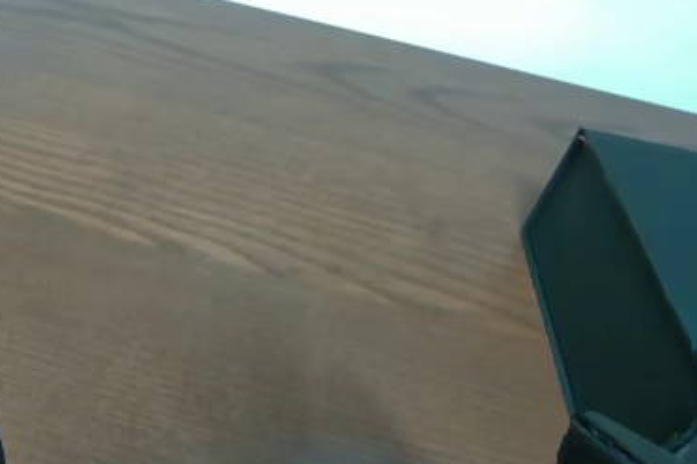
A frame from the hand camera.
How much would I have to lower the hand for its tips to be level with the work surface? Roughly 14.8 cm
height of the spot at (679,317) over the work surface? Roughly 8.3 cm
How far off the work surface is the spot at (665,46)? Roughly 4.9 cm
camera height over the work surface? Roughly 23.6 cm
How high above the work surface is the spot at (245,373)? Roughly 0.0 cm
